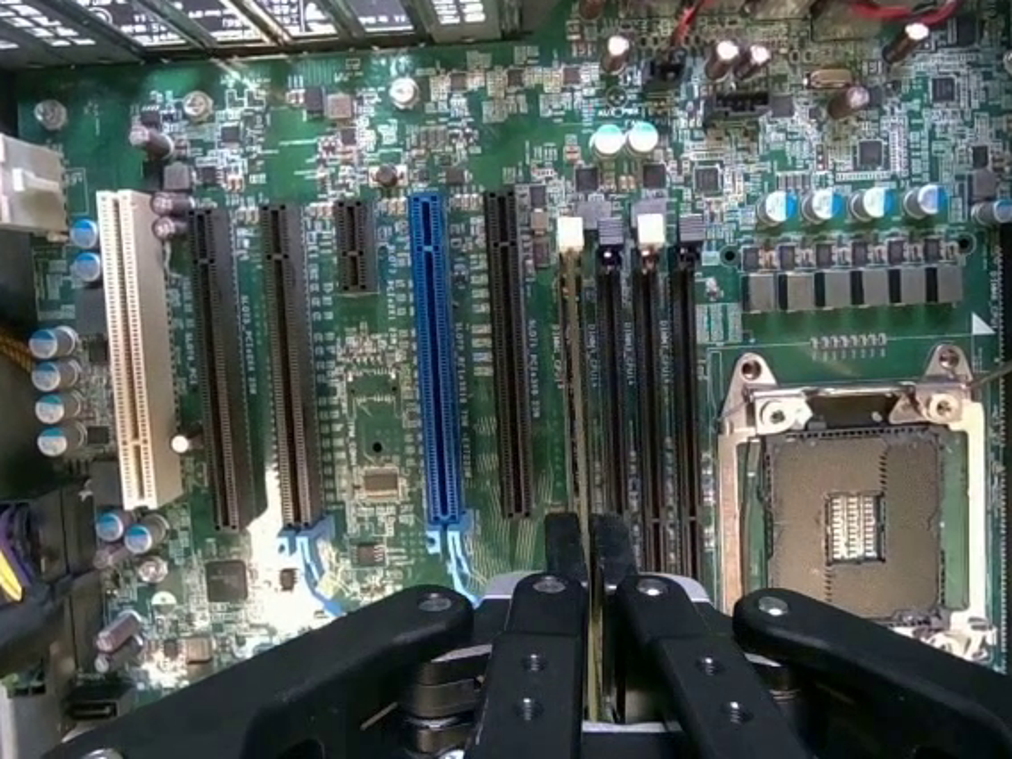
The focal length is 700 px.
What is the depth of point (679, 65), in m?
0.18
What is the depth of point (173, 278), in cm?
20.1
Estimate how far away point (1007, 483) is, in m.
0.20
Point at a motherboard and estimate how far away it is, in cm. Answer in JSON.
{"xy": [401, 305], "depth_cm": 20.2}
